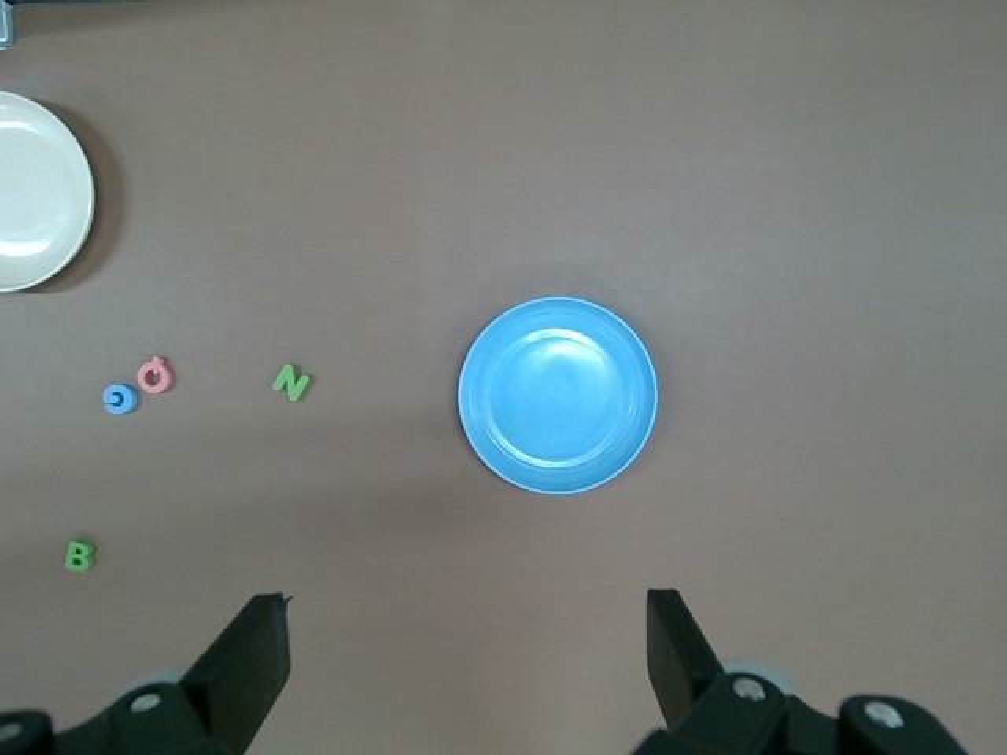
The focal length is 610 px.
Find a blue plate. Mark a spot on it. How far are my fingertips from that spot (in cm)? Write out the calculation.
Where the fingertips would meet: at (467, 601), depth ≈ 16.4 cm
Blue plate: at (556, 395), depth ≈ 62.7 cm
Ahead = object depth - fingertip depth = 62.7 - 16.4 = 46.3 cm
Right of the fingertips ≈ 6.1 cm
Down from the fingertips ≈ -4.4 cm
Total distance = √(ahead² + right² + down²) = √(46.3² + 6.1² + (-4.4)²) = 46.9 cm
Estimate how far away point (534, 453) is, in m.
0.63
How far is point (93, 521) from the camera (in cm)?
65.7
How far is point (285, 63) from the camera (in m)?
0.61
